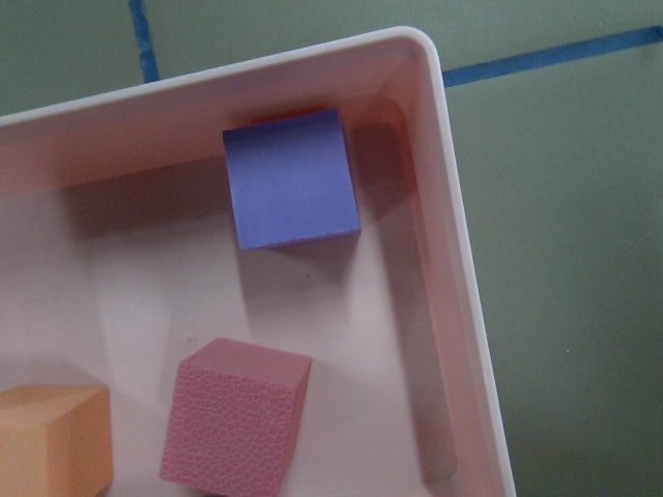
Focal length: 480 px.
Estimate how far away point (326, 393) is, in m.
0.299
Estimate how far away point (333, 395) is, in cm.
29.9
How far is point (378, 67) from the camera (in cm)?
21.6
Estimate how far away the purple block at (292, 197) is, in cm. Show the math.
Actual size ~ 6.1 cm
Opposite edges: (278, 120), (300, 240)
Size in pixels = sqrt((300 - 278)**2 + (240 - 120)**2) = 122 px
Distance from the camera = focal length * actual size / size in pixels = 480 * 6.1 / 122 = 24.0 cm
